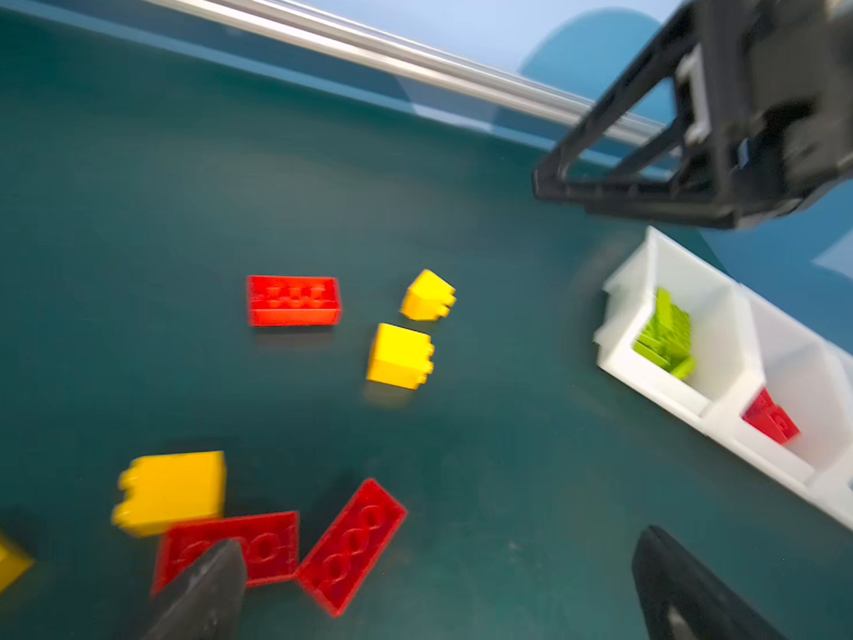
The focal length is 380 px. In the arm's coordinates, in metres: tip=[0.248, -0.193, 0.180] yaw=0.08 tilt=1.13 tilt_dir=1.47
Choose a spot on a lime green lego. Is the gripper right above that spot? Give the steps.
Lime green lego: pixel (664, 343)
Going straight down, the gripper lands at: (329, 595)
Offset right in the image ~ 0.324 m
Offset up in the image ~ 0.215 m
Image right, in the arm's axes = (cos(yaw), sin(yaw)) = (cos(0.08), sin(0.08)) = (0.997, 0.080)
Image up, in the arm's axes = (-sin(yaw), cos(yaw)) = (-0.080, 0.997)
Move = offset right * image right + offset up * image up = 0.324 * (0.997, 0.080) + 0.215 * (-0.080, 0.997) = (0.306, 0.240) m
Target = tip + move = (0.248, -0.193) + (0.306, 0.240) = (0.554, 0.047) m
Length of the move = sqrt(0.306**2 + 0.240**2) = 0.389 m
Lined up (within 0.02 m)? 0.389 >= 0.02, so no
